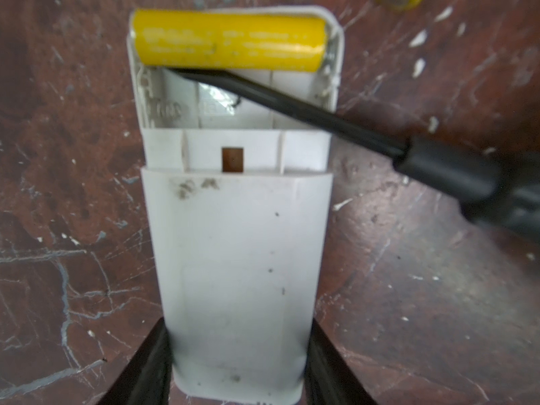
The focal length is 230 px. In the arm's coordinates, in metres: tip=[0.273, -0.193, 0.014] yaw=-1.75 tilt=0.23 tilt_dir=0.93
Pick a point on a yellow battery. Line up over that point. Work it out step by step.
Yellow battery: pixel (251, 44)
Going straight down, the gripper lands at: (238, 333)
Error right in the picture ≈ 0.005 m
Error up in the picture ≈ 0.093 m
Picture right, in the arm's axes = (cos(yaw), sin(yaw)) = (cos(-1.75), sin(-1.75)) = (-0.178, -0.984)
Picture up, in the arm's axes = (-sin(yaw), cos(yaw)) = (0.984, -0.178)
Move = error right × picture right + error up × picture up = 0.005 × (-0.178, -0.984) + 0.093 × (0.984, -0.178) = (0.091, -0.021) m
Target = tip + move = (0.273, -0.193) + (0.091, -0.021) = (0.364, -0.214) m
Length of the move = √(0.091² + (-0.021)²) = 0.093 m
Lined up before the move (within 0.02 m)? 0.093 ≥ 0.02, so no
